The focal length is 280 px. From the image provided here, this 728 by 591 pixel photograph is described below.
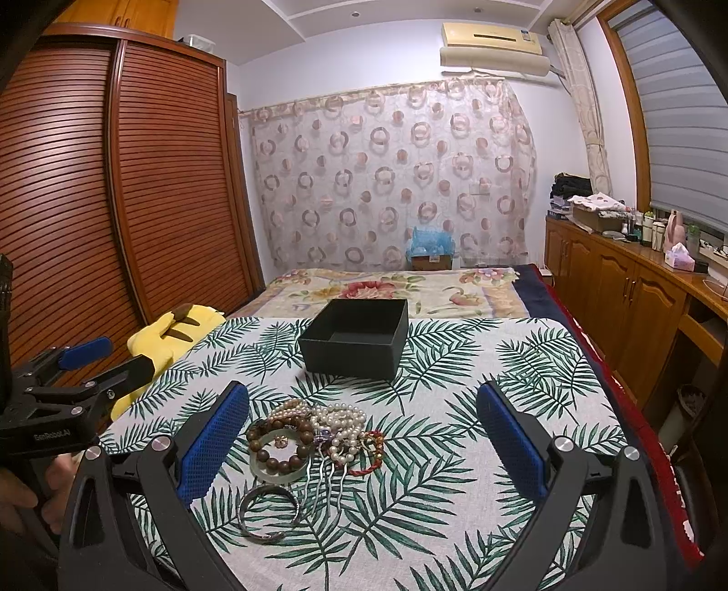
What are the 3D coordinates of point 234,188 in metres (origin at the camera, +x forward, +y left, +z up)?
(1.290, 0.685, 0.632)

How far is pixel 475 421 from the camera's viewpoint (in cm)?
26.7

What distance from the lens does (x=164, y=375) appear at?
1.314 feet

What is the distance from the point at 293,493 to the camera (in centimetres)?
21.5

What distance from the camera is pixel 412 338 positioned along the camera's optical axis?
434 mm

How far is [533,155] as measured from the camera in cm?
163.5

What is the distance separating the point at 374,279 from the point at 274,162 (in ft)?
4.81

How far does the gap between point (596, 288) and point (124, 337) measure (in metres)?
2.25

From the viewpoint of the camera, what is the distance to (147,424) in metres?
0.29

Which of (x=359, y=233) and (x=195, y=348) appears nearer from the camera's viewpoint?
(x=195, y=348)

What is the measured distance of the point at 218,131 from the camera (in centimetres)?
109.3

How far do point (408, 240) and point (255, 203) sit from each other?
4.489 ft

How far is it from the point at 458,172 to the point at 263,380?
2.07 meters

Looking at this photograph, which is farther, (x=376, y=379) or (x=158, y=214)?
(x=158, y=214)

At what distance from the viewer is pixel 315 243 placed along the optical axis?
231.7 cm

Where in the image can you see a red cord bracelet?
(371, 455)

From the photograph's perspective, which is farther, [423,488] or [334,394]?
[334,394]

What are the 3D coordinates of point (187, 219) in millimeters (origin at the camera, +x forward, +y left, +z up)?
(999, 755, 376)
